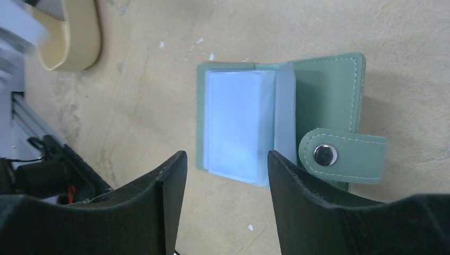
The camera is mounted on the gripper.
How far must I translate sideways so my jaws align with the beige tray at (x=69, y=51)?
Left 0.196 metres.
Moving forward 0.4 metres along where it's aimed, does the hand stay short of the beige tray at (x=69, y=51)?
No.
